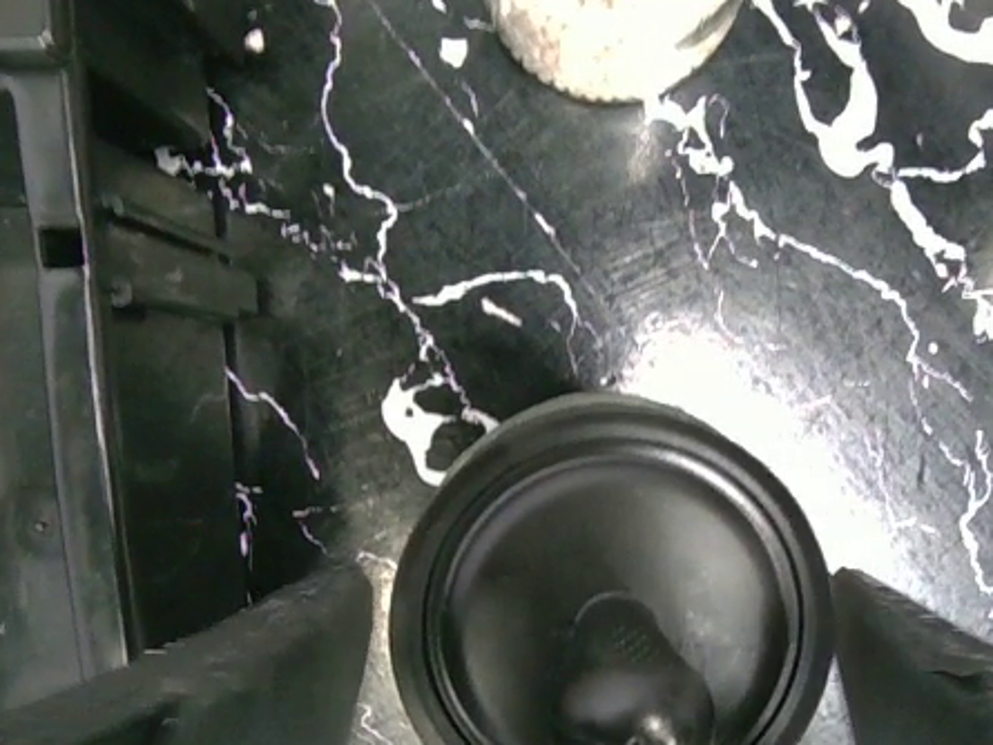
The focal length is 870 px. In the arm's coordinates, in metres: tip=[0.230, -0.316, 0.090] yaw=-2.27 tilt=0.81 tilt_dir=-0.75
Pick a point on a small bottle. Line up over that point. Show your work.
Small bottle: pixel (610, 16)
Where the gripper would land: (605, 589)
Offset right in the picture ≈ 0.001 m
Offset up in the picture ≈ 0.108 m
Picture right, in the arm's axes = (cos(yaw), sin(yaw)) = (cos(-2.27), sin(-2.27)) = (-0.644, -0.765)
Picture up, in the arm's axes = (-sin(yaw), cos(yaw)) = (0.765, -0.644)
Move = offset right × picture right + offset up × picture up = 0.001 × (-0.644, -0.765) + 0.108 × (0.765, -0.644) = (0.082, -0.070) m
Target = tip + move = (0.230, -0.316) + (0.082, -0.070) = (0.312, -0.386) m
Length of the move = √(0.082² + (-0.070)²) = 0.108 m
Lined up to begin with (within 0.02 m)? 0.108 ≥ 0.02, so no
